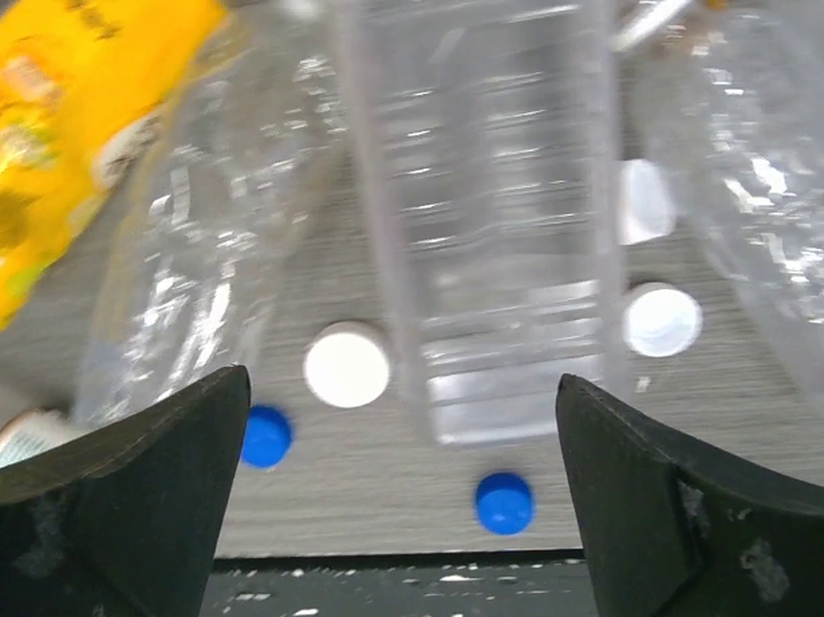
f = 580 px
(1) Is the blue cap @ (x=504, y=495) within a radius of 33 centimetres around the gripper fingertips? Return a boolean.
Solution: True
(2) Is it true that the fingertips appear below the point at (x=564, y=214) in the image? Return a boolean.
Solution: True.
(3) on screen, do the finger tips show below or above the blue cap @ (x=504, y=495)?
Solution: Above.
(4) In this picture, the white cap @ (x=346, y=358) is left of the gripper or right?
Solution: Left.
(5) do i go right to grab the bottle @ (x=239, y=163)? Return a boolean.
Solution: False
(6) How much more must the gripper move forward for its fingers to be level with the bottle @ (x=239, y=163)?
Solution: Roughly 11.5 centimetres.
